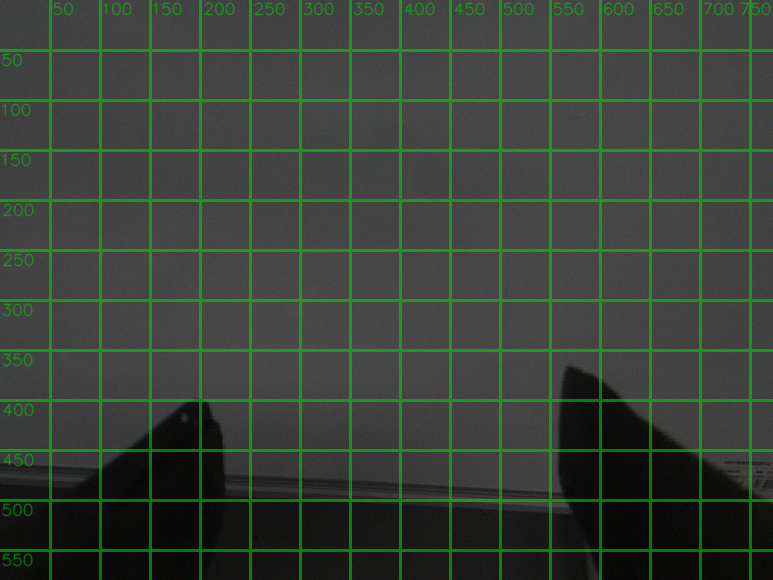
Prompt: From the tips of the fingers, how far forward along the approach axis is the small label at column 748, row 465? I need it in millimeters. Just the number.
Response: 215

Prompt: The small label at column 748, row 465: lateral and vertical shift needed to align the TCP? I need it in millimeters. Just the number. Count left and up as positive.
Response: [-225, -173]

